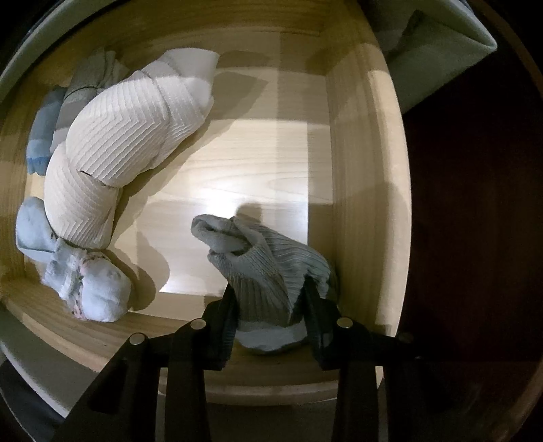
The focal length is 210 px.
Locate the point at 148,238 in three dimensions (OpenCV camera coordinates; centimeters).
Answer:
(-8.1, 0.3, 12.3)

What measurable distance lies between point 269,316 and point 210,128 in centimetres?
12.2

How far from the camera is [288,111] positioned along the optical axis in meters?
0.12

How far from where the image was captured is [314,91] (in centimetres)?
12.5

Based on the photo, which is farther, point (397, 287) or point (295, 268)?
point (295, 268)

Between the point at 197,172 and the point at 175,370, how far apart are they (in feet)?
0.36

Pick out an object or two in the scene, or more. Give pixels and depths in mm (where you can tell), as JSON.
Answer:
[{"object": "ribbed grey underwear", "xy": [268, 269], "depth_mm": 108}, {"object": "pale blue patterned roll", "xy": [92, 289]}, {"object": "cream ribbed roll", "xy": [126, 136]}]

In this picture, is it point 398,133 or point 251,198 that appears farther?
point 251,198

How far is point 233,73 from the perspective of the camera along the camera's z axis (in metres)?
0.12

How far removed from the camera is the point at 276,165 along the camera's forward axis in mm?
126

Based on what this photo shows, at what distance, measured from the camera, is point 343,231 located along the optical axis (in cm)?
11.9

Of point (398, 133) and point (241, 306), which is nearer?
point (398, 133)

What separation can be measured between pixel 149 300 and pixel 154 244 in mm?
42

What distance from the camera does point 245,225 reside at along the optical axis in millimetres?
118

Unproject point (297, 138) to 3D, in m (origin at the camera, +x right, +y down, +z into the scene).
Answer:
(0.018, -0.061, 0.125)

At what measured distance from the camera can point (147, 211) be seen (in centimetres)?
12.3

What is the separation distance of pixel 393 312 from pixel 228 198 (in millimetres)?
111

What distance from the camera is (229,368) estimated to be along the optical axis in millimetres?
98
